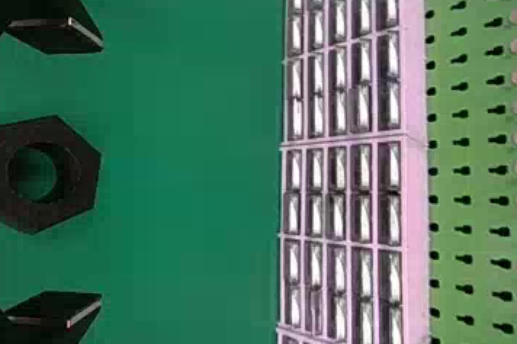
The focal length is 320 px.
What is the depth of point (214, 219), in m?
0.467
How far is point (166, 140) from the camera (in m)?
0.414
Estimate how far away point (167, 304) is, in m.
0.404
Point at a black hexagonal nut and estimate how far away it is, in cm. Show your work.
Position in the image: (44, 134)
Opposite edges: (47, 116), (47, 228)
Span in the image = 228 − 116 = 112 px
True span ≈ 8.9 cm
Distance = focal length × true span ÷ span in the image = 320 × 8.9 ÷ 112 = 25.4 cm
